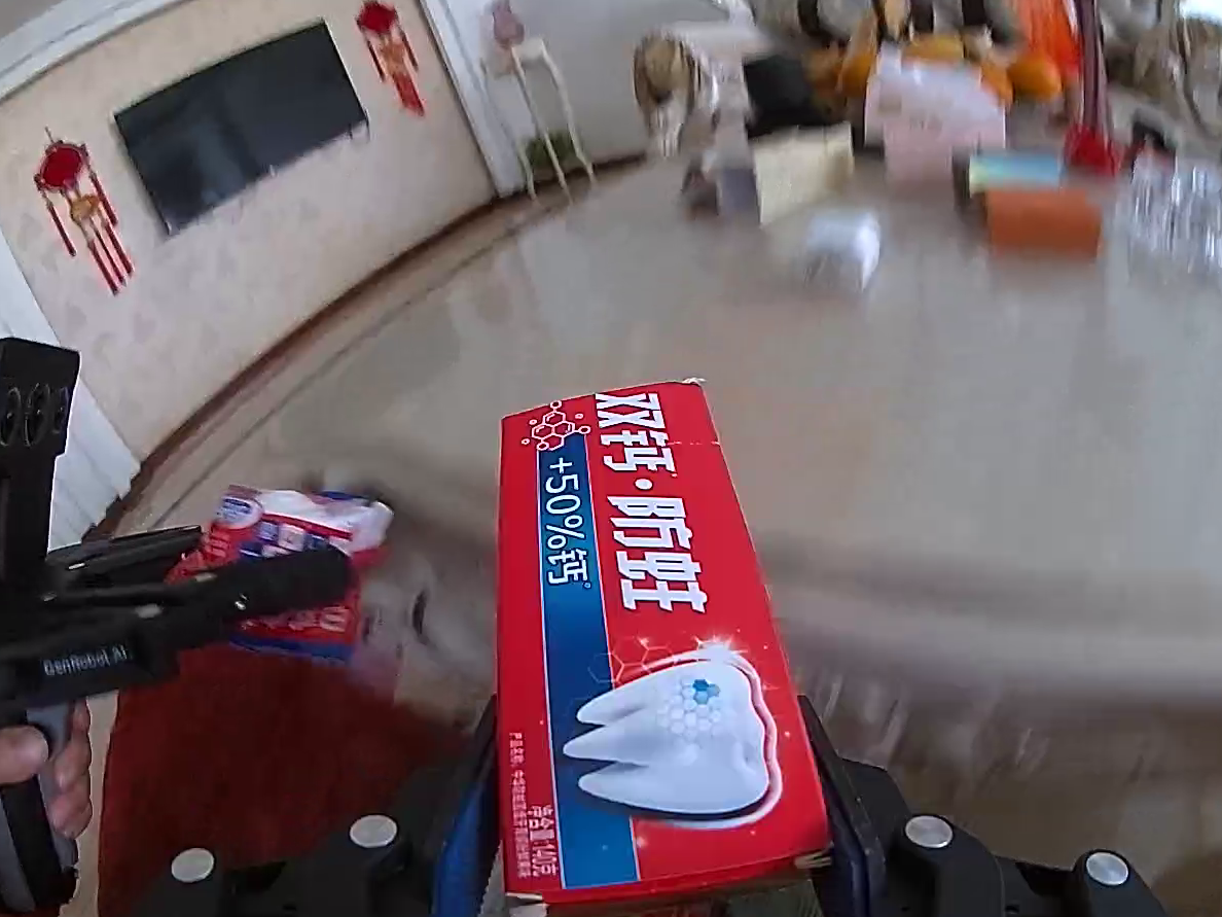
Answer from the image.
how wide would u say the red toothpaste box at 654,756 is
48 mm
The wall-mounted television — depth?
2025 mm
